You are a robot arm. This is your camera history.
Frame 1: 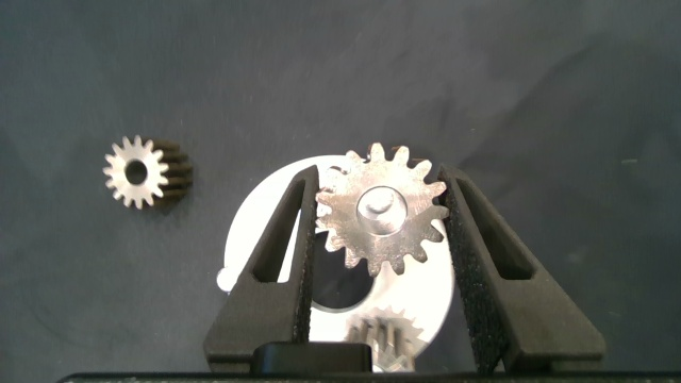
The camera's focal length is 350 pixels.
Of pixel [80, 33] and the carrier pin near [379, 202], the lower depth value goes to the carrier pin near [379, 202].
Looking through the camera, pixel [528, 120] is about 7in away.
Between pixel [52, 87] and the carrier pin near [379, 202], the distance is 10in.
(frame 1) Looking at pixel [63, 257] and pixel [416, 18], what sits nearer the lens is pixel [416, 18].
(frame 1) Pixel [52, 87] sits 9in from the camera.
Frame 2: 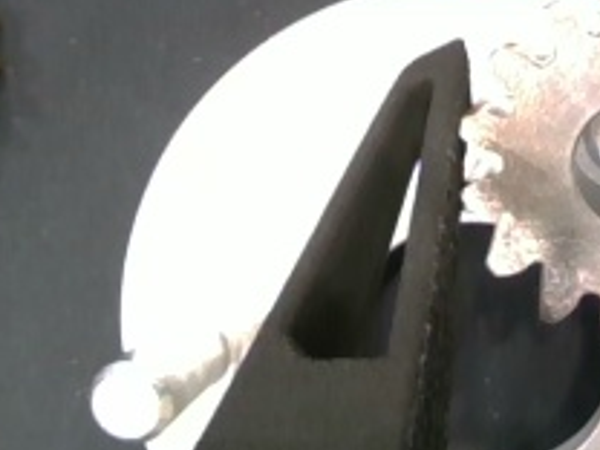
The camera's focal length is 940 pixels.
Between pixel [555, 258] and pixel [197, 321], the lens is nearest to pixel [555, 258].
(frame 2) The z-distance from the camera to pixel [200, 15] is 7in.
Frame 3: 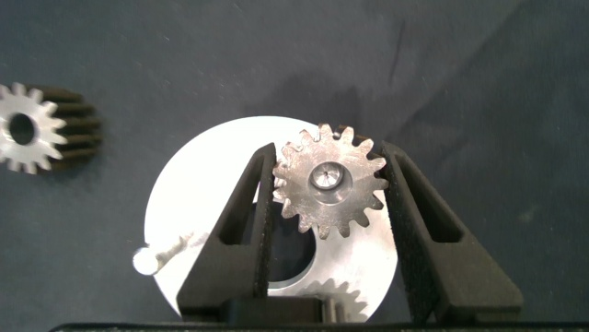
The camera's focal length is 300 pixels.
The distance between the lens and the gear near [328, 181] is 4in.
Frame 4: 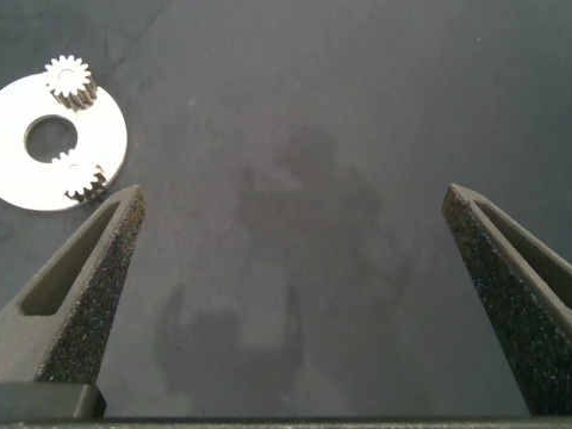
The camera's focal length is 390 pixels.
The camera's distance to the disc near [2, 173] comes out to 13in.
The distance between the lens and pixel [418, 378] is 14in.
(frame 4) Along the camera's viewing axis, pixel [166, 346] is 13in out.
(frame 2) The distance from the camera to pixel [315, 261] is 3in.
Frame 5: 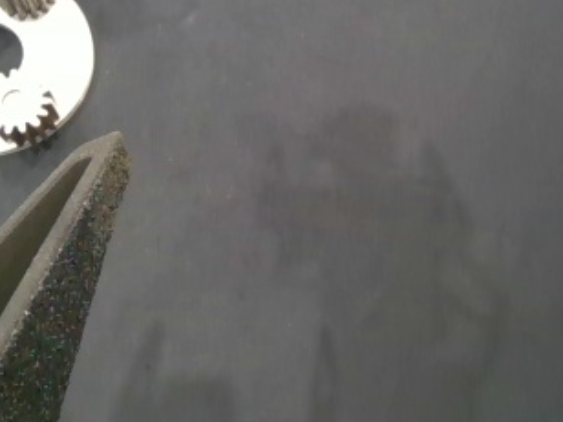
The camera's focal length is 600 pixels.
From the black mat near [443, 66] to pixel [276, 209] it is 7in.
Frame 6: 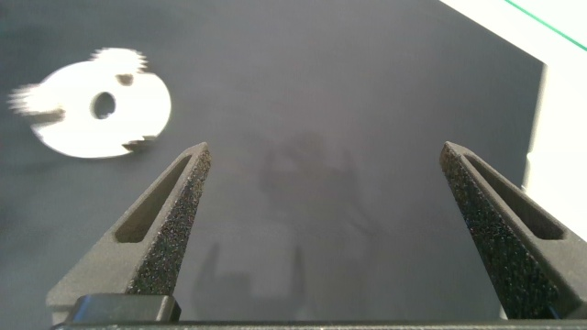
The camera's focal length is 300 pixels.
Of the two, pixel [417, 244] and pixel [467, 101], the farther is pixel [467, 101].
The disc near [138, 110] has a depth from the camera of 15in.
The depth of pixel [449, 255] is 16in.
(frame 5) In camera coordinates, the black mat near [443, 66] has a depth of 17in.
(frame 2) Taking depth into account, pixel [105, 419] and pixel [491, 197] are 4in apart.
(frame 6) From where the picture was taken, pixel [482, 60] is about 22in away.
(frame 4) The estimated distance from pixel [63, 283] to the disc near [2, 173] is 13in.
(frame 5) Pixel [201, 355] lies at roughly 14in from the camera.
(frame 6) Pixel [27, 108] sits 15in from the camera.
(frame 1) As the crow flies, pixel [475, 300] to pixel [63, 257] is 11in.
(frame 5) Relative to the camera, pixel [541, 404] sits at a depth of 15in.
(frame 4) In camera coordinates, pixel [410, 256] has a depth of 15in.
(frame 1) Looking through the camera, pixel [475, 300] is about 3in away.
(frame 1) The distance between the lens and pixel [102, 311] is 9in.
